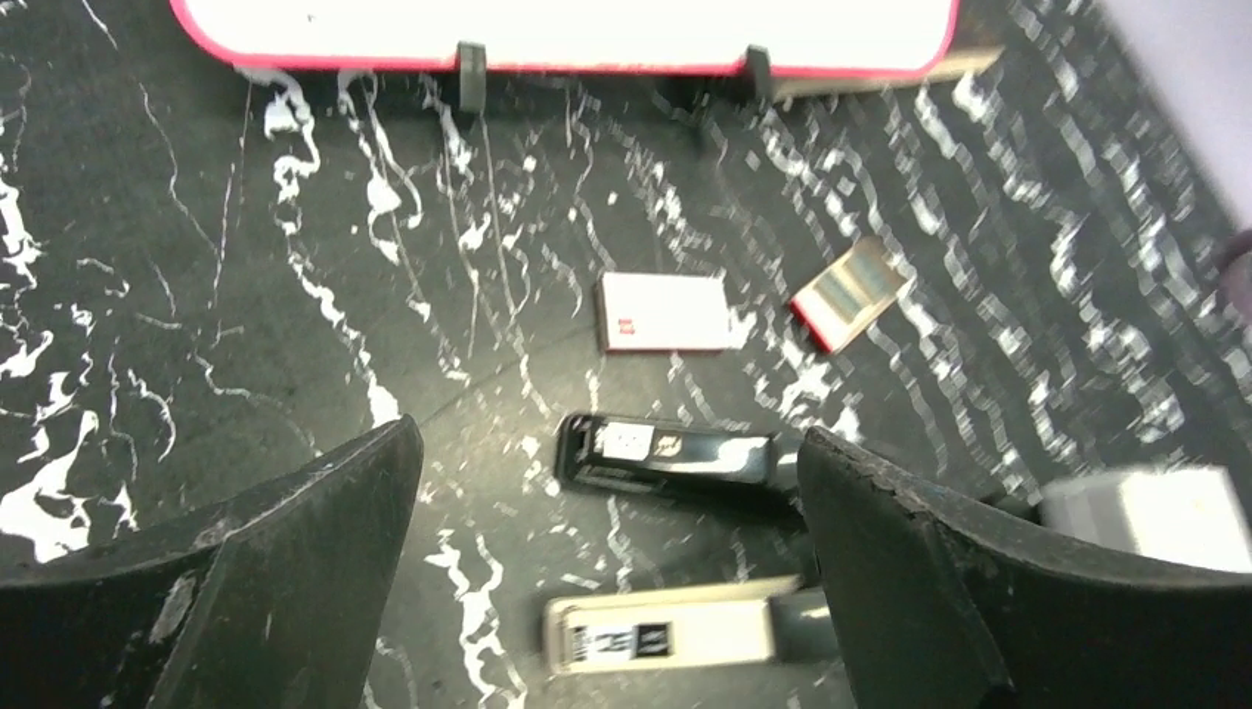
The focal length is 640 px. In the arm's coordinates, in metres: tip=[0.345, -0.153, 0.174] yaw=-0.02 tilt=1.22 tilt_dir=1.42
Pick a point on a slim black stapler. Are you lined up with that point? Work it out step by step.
Slim black stapler: at (672, 455)
Where the gripper would land if lowered vertically: (495, 503)
Offset right in the image ≈ 0.070 m
Offset up in the image ≈ 0.019 m
Image right, in the arm's axes = (cos(yaw), sin(yaw)) = (cos(-0.02), sin(-0.02)) = (1.000, -0.020)
Image up, in the arm's axes = (-sin(yaw), cos(yaw)) = (0.020, 1.000)
Move = offset right × image right + offset up × image up = 0.070 × (1.000, -0.020) + 0.019 × (0.020, 1.000) = (0.070, 0.018) m
Target = tip + move = (0.345, -0.153) + (0.070, 0.018) = (0.415, -0.135) m
Distance to move = √(0.070² + 0.018²) = 0.072 m
Lined up (within 0.02 m)? 0.072 ≥ 0.02, so no
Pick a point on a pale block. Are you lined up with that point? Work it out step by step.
Pale block: at (665, 635)
Where the gripper would land if lowered vertically: (495, 503)
Offset right in the image ≈ 0.062 m
Offset up in the image ≈ -0.054 m
Image right, in the arm's axes = (cos(yaw), sin(yaw)) = (cos(-0.02), sin(-0.02)) = (1.000, -0.020)
Image up, in the arm's axes = (-sin(yaw), cos(yaw)) = (0.020, 1.000)
Move = offset right × image right + offset up × image up = 0.062 × (1.000, -0.020) + (-0.054) × (0.020, 1.000) = (0.061, -0.055) m
Target = tip + move = (0.345, -0.153) + (0.061, -0.055) = (0.406, -0.208) m
Distance to move = √(0.061² + (-0.055)²) = 0.082 m
Lined up (within 0.02 m)? 0.082 ≥ 0.02, so no
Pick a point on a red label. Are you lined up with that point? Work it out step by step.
Red label: at (665, 310)
Where the gripper would land if lowered vertically: (495, 503)
Offset right in the image ≈ 0.081 m
Offset up in the image ≈ 0.101 m
Image right, in the arm's axes = (cos(yaw), sin(yaw)) = (cos(-0.02), sin(-0.02)) = (1.000, -0.020)
Image up, in the arm's axes = (-sin(yaw), cos(yaw)) = (0.020, 1.000)
Move = offset right × image right + offset up × image up = 0.081 × (1.000, -0.020) + 0.101 × (0.020, 1.000) = (0.083, 0.099) m
Target = tip + move = (0.345, -0.153) + (0.083, 0.099) = (0.428, -0.054) m
Distance to move = √(0.083² + 0.099²) = 0.129 m
Lined up (within 0.02 m)? 0.129 ≥ 0.02, so no
